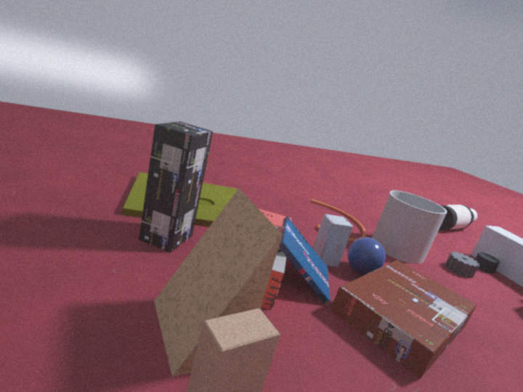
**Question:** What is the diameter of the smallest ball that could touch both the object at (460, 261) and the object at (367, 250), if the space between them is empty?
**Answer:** 14 cm

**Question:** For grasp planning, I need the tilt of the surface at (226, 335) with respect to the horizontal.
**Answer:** 0 deg

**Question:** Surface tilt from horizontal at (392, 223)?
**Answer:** 90 deg

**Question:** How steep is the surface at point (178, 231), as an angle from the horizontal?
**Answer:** 89 deg

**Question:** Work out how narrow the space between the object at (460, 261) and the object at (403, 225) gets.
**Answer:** 3 cm

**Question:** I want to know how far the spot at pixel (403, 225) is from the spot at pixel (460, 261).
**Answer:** 10 cm

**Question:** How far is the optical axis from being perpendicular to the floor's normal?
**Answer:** 19 deg

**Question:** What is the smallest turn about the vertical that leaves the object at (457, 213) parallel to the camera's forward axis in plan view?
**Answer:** 51 deg

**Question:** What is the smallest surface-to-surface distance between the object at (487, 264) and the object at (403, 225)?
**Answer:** 9 cm

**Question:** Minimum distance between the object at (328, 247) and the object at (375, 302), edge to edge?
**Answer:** 4 cm

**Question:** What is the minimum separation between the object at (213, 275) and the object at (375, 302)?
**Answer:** 11 cm

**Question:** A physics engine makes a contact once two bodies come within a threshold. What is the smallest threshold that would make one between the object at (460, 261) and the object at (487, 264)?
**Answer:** 3 cm

